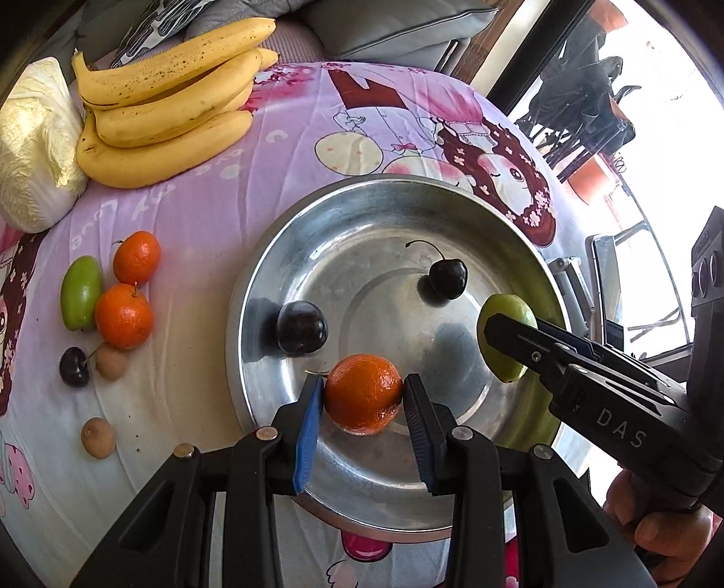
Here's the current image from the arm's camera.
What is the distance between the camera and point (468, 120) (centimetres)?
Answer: 27.9
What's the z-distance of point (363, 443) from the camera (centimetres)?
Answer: 14.9
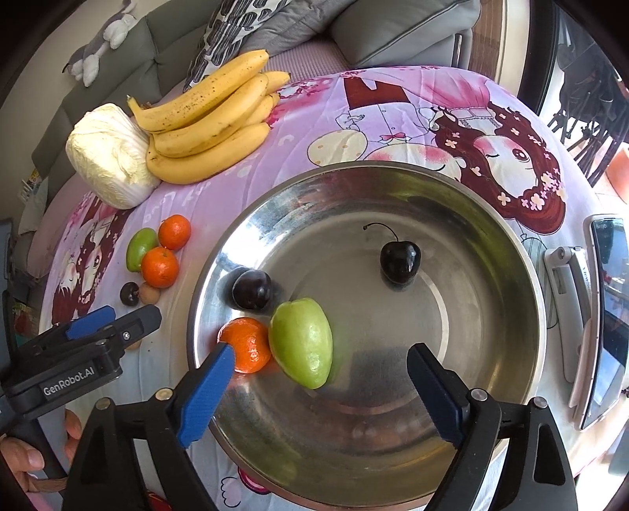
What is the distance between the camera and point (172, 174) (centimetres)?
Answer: 23.9
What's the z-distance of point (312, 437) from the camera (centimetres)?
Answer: 13.3
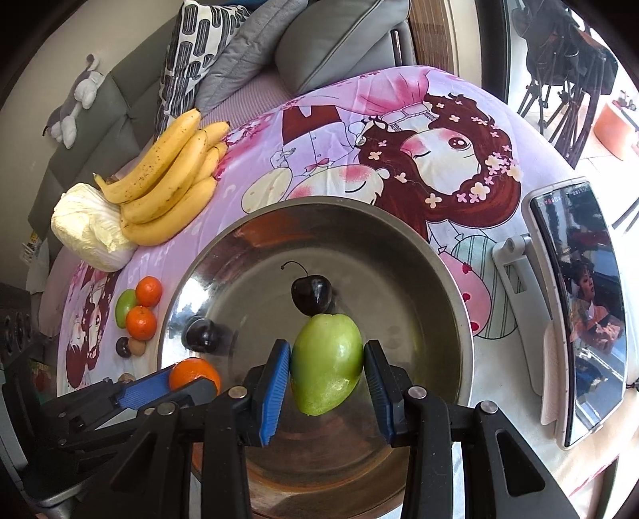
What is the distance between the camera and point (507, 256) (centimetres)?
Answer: 13.7
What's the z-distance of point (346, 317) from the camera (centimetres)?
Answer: 12.2
